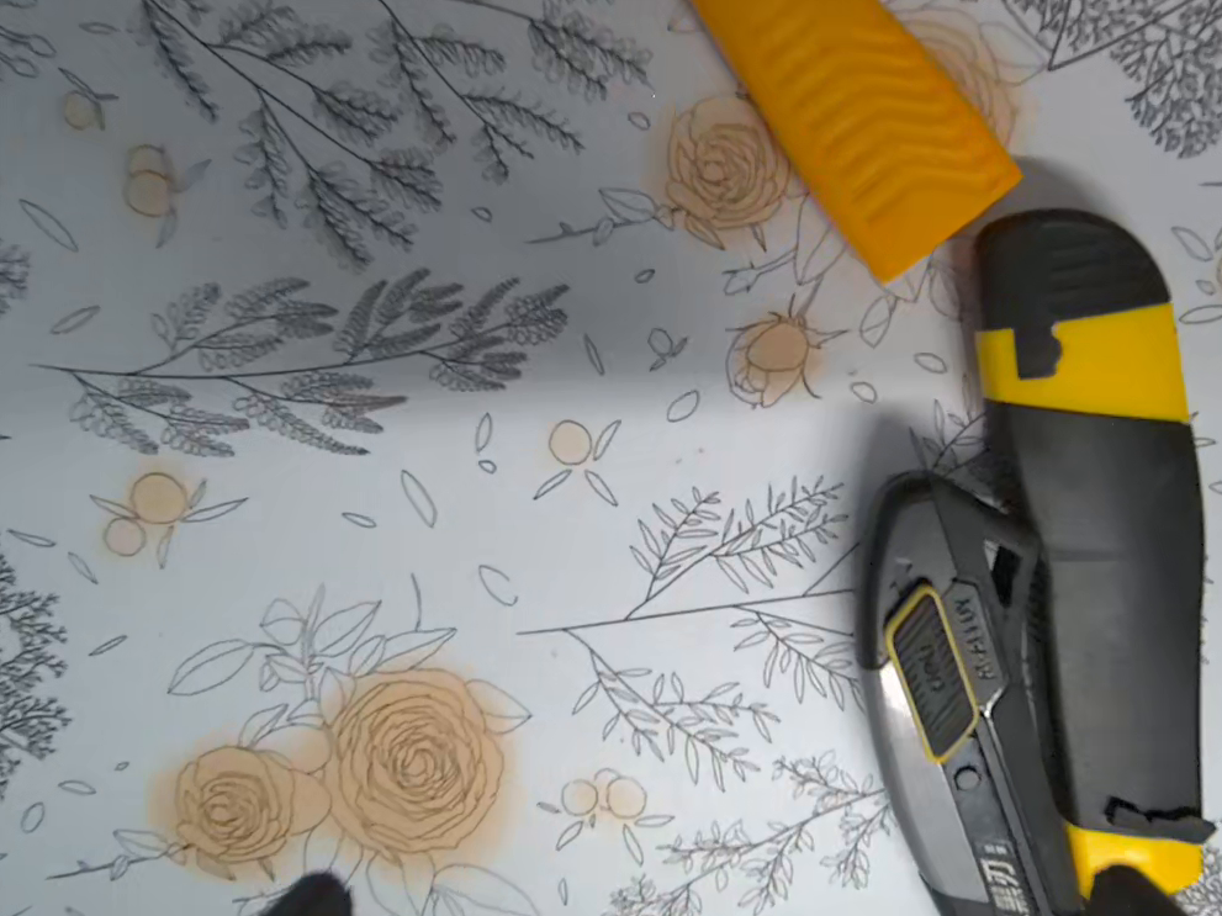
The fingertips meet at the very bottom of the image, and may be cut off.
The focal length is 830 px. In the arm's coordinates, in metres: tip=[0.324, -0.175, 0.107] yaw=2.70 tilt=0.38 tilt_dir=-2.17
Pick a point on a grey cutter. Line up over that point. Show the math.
Grey cutter: at (971, 766)
Spot straight below the gripper: (682, 635)
Gap right in the image: about 0.059 m
Gap up in the image: about -0.021 m
Image right, in the arm's axes = (cos(yaw), sin(yaw)) = (cos(2.70), sin(2.70)) = (-0.904, 0.427)
Image up, in the arm's axes = (-sin(yaw), cos(yaw)) = (-0.427, -0.904)
Move = gap right * image right + gap up * image up = 0.059 * (-0.904, 0.427) + (-0.021) * (-0.427, -0.904) = (-0.044, 0.044) m
Target = tip + move = (0.324, -0.175) + (-0.044, 0.044) = (0.280, -0.131) m
Distance to move = sqrt((-0.044)^2 + 0.044^2) = 0.062 m
Lined up before the move (within 0.02 m)? 0.062 >= 0.02, so no
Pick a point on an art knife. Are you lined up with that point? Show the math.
Art knife: at (1106, 535)
Spot straight below the gripper: (682, 635)
Gap right in the image: about 0.086 m
Gap up in the image: about 0.024 m
Image right, in the arm's axes = (cos(yaw), sin(yaw)) = (cos(2.70), sin(2.70)) = (-0.904, 0.427)
Image up, in the arm's axes = (-sin(yaw), cos(yaw)) = (-0.427, -0.904)
Move = gap right * image right + gap up * image up = 0.086 * (-0.904, 0.427) + 0.024 * (-0.427, -0.904) = (-0.088, 0.015) m
Target = tip + move = (0.324, -0.175) + (-0.088, 0.015) = (0.236, -0.160) m
Distance to move = sqrt((-0.088)^2 + 0.015^2) = 0.089 m
Lined up (within 0.02 m)? 0.089 >= 0.02, so no
